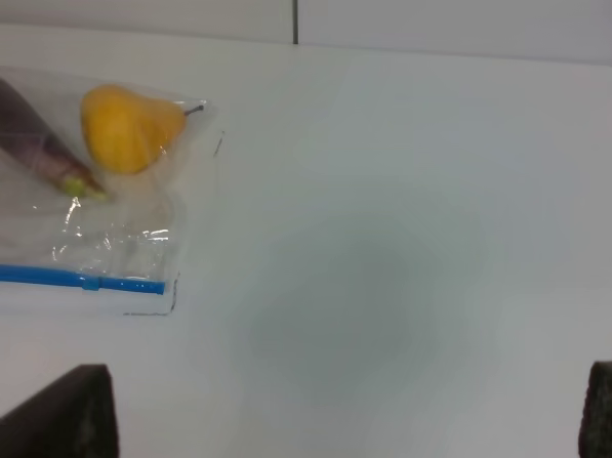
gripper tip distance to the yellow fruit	17.0 inches
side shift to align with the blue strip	Left: 8.8 inches
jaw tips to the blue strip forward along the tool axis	12.7 inches
